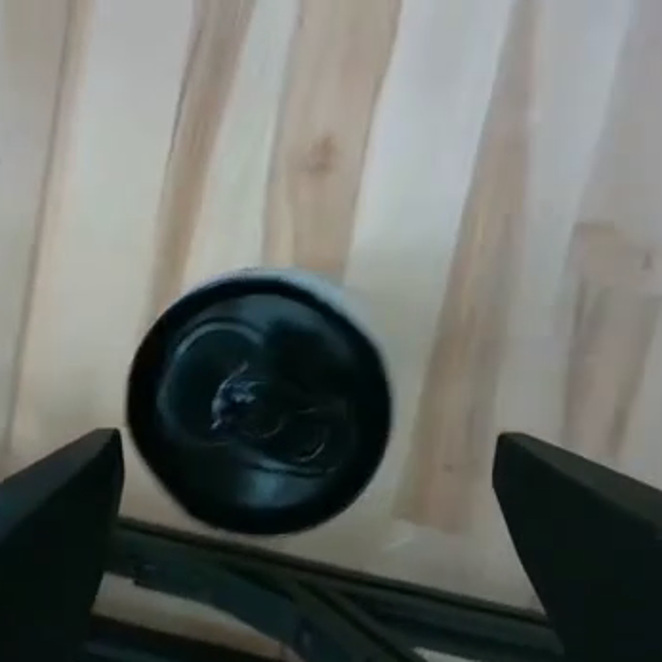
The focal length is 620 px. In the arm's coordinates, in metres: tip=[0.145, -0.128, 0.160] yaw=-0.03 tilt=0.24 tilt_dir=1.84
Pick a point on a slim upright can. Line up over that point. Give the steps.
Slim upright can: at (258, 399)
Going straight down, the gripper lands at: (310, 448)
Gap right in the image ≈ -0.010 m
Gap up in the image ≈ 0.009 m
Image right, in the arm's axes = (cos(yaw), sin(yaw)) = (cos(-0.03), sin(-0.03)) = (1.000, -0.030)
Image up, in the arm's axes = (-sin(yaw), cos(yaw)) = (0.030, 1.000)
Move = gap right × image right + gap up × image up = -0.010 × (1.000, -0.030) + 0.009 × (0.030, 1.000) = (-0.010, 0.009) m
New position = tip + move = (0.145, -0.128) + (-0.010, 0.009) = (0.135, -0.119) m
Length of the move = √((-0.010)² + 0.009²) = 0.013 m
Lined up to begin with (within 0.02 m)? 0.013 < 0.02, so yes
